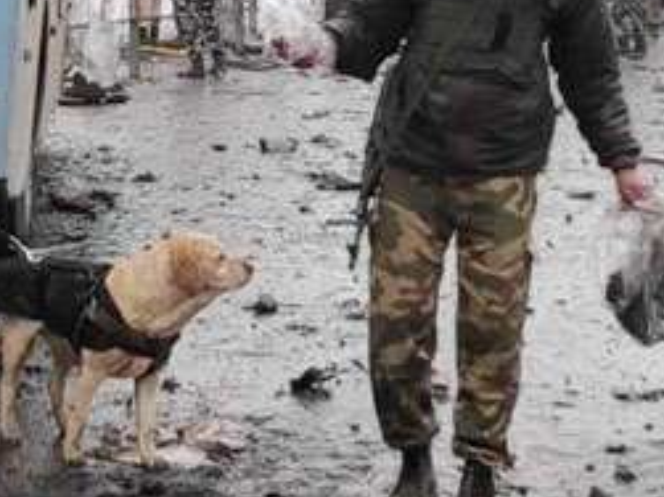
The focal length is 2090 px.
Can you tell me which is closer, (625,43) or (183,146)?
(183,146)

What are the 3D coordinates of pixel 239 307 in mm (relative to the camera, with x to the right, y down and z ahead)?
(-416, 267, 9374)

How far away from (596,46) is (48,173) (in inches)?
330

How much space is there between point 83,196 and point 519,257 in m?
7.04

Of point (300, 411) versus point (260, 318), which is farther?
point (260, 318)

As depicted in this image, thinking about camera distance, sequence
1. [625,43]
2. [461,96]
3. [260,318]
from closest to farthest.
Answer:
1. [461,96]
2. [260,318]
3. [625,43]

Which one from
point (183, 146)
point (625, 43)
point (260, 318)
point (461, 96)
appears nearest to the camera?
point (461, 96)

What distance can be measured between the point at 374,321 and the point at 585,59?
3.10 ft

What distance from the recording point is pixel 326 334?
882 centimetres

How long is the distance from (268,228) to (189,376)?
12.0 feet

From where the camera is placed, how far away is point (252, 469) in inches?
262

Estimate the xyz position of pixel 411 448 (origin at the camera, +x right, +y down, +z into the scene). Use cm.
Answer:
(23, 57, 596)

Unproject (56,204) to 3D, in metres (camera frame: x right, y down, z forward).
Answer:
(-1.59, -0.25, 12.07)

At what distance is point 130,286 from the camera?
20.9 feet

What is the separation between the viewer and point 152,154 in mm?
14883

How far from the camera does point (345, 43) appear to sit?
584cm

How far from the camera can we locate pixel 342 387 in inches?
310

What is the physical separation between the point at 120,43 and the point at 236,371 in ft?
47.6

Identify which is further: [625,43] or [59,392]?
[625,43]

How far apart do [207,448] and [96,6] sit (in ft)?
59.0

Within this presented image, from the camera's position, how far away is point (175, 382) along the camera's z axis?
26.0 feet

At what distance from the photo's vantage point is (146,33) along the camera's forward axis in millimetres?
23104

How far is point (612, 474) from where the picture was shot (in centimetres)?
665
